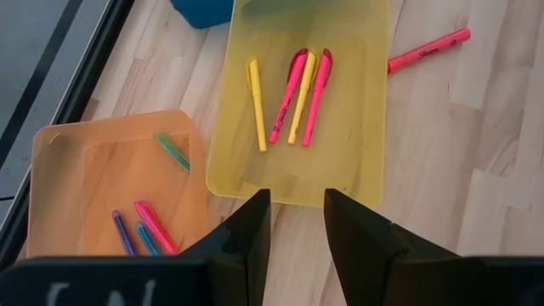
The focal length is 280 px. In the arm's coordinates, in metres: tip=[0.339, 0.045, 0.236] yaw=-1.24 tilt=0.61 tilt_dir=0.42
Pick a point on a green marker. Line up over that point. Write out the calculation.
Green marker: pixel (172, 150)
Where the gripper would land: (295, 220)
Offset right in the image ~ -0.162 m
Offset up in the image ~ 0.091 m
Image right, in the arm's axes = (cos(yaw), sin(yaw)) = (cos(-1.24), sin(-1.24)) = (0.325, -0.946)
Image up, in the arm's axes = (-sin(yaw), cos(yaw)) = (0.946, 0.325)
Move = offset right * image right + offset up * image up = -0.162 * (0.325, -0.946) + 0.091 * (0.946, 0.325) = (0.033, 0.183) m
Target = tip + move = (0.339, 0.045) + (0.033, 0.183) = (0.372, 0.228) m
Distance to move = sqrt(0.033**2 + 0.183**2) = 0.186 m
Lined up before moving (within 0.02 m)? 0.186 >= 0.02, so no
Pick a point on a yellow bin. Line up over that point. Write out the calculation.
Yellow bin: pixel (357, 127)
Where the gripper would land: (295, 220)
Offset right in the image ~ 0.084 m
Offset up in the image ~ 0.118 m
Image right, in the arm's axes = (cos(yaw), sin(yaw)) = (cos(-1.24), sin(-1.24)) = (0.325, -0.946)
Image up, in the arm's axes = (-sin(yaw), cos(yaw)) = (0.946, 0.325)
Move = offset right * image right + offset up * image up = 0.084 * (0.325, -0.946) + 0.118 * (0.946, 0.325) = (0.139, -0.041) m
Target = tip + move = (0.339, 0.045) + (0.139, -0.041) = (0.478, 0.004) m
Distance to move = sqrt(0.139**2 + (-0.041)**2) = 0.145 m
Lined up before moving (within 0.02 m)? 0.145 >= 0.02, so no
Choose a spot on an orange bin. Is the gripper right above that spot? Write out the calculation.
Orange bin: pixel (59, 187)
Where the gripper would land: (295, 220)
Offset right in the image ~ -0.295 m
Offset up in the image ~ 0.039 m
Image right, in the arm's axes = (cos(yaw), sin(yaw)) = (cos(-1.24), sin(-1.24)) = (0.325, -0.946)
Image up, in the arm's axes = (-sin(yaw), cos(yaw)) = (0.946, 0.325)
Move = offset right * image right + offset up * image up = -0.295 * (0.325, -0.946) + 0.039 * (0.946, 0.325) = (-0.059, 0.292) m
Target = tip + move = (0.339, 0.045) + (-0.059, 0.292) = (0.280, 0.337) m
Distance to move = sqrt((-0.059)**2 + 0.292**2) = 0.298 m
Lined up (within 0.02 m)? 0.298 >= 0.02, so no
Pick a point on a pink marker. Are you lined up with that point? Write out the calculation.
Pink marker: pixel (154, 224)
Where the gripper would land: (295, 220)
Offset right in the image ~ -0.177 m
Offset up in the image ~ -0.006 m
Image right, in the arm's axes = (cos(yaw), sin(yaw)) = (cos(-1.24), sin(-1.24)) = (0.325, -0.946)
Image up, in the arm's axes = (-sin(yaw), cos(yaw)) = (0.946, 0.325)
Move = offset right * image right + offset up * image up = -0.177 * (0.325, -0.946) + (-0.006) * (0.946, 0.325) = (-0.063, 0.165) m
Target = tip + move = (0.339, 0.045) + (-0.063, 0.165) = (0.276, 0.210) m
Distance to move = sqrt((-0.063)**2 + 0.165**2) = 0.177 m
Lined up (within 0.02 m)? 0.177 >= 0.02, so no
